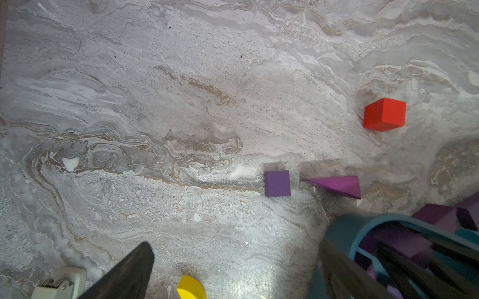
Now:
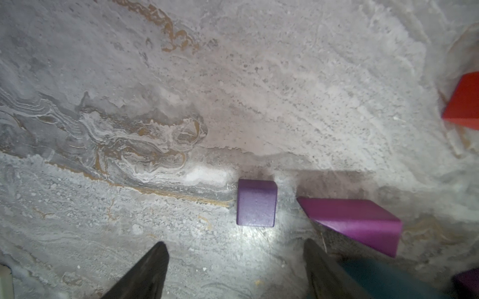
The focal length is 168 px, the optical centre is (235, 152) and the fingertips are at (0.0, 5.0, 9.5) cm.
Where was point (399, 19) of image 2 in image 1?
[329, 86]
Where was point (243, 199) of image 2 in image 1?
[269, 181]
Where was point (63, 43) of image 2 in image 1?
[160, 105]
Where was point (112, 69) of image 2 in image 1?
[187, 116]
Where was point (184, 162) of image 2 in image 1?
[229, 164]
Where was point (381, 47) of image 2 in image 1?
[325, 97]
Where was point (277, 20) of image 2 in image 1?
[274, 89]
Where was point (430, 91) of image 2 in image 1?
[353, 115]
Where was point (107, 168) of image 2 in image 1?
[179, 174]
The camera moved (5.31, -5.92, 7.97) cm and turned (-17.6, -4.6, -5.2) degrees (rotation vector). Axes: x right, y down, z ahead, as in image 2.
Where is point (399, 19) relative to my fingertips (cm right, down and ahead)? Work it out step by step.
Same point in image 1: (329, 86)
Lens distortion: small, but non-square pixels can throw off triangulation
Depth by eye ≈ 10.9 cm
Right of the camera ≈ 10.7 cm
Down from the camera ≈ -8.1 cm
From the fingertips = (right, down, depth) - fingertips = (10.7, -8.1, 10.9) - (0.0, 5.0, 9.5) = (10.7, -13.1, 1.4) cm
Between the fingers? no
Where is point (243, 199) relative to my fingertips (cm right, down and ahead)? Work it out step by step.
Same point in image 1: (269, 181)
Lens distortion: small
With the camera's turn undone = (269, 181) rotated by (17.6, 4.6, 5.2) degrees = (283, 133)
Disparity in y = 133 - 199 = -66 px
Pixels from centre = 133 - 152 = -19 px
Depth = (focal length * move down - pixels from centre * move ahead) / disparity = (168 * (-5.92) - (-19) * 7.97) / (-66) = (-994.56 - (-151.43)) / (-66) = -843.13 / (-66) = 12.8 cm
Right of the camera ≈ 0.6 cm
Down from the camera ≈ 3.3 cm
From the fingertips = (right, down, depth) - fingertips = (0.6, 3.3, 12.8) - (0.0, 5.0, 9.5) = (0.6, -1.7, 3.3) cm
Between the fingers? no
